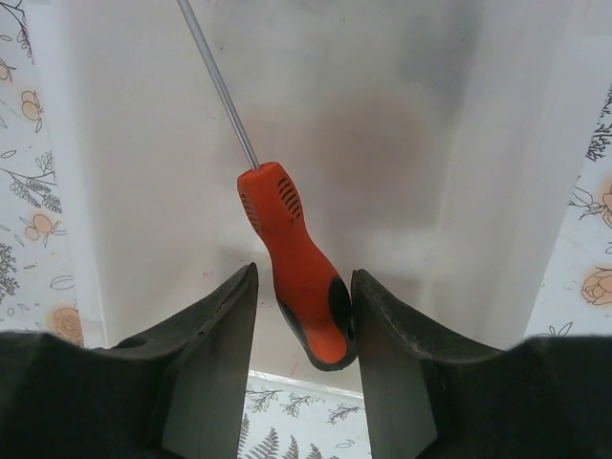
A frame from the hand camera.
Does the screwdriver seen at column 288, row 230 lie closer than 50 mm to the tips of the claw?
yes
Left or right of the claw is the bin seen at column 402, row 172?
right
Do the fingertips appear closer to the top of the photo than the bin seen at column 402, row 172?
no
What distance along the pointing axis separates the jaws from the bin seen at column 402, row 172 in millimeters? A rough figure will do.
36 mm
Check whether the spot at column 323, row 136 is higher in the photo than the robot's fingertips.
yes
